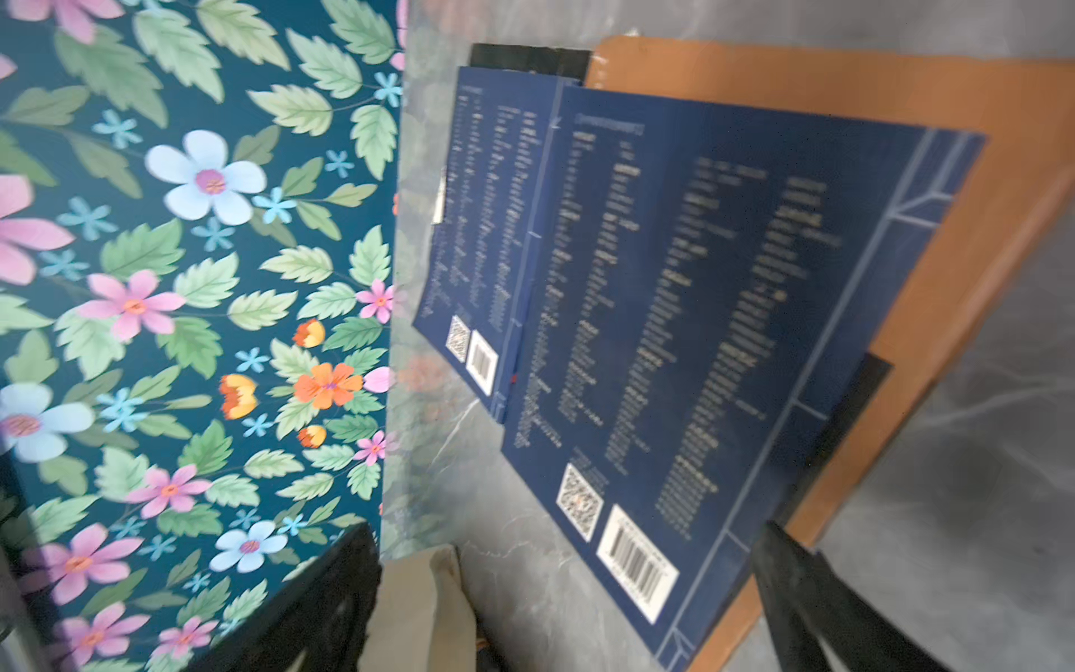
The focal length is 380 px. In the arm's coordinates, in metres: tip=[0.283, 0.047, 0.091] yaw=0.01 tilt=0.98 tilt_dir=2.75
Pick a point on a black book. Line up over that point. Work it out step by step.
Black book: pixel (530, 57)
Where the gripper would land: (697, 471)
Offset right in the picture ≈ -0.116 m
Offset up in the picture ≈ 0.173 m
Picture right, in the arm's axes = (cos(yaw), sin(yaw)) = (cos(0.01), sin(0.01)) = (1.000, 0.010)
Picture up, in the arm's axes = (-sin(yaw), cos(yaw)) = (-0.010, 1.000)
Move = offset right · picture right + offset up · picture up = -0.116 · (1.000, 0.010) + 0.173 · (-0.010, 1.000) = (-0.118, 0.172) m
Target = tip + move = (0.283, 0.047) + (-0.118, 0.172) = (0.165, 0.219) m
Length of the move = √((-0.118)² + 0.172²) = 0.209 m
Lined up before the move (within 0.02 m)? 0.209 ≥ 0.02, so no
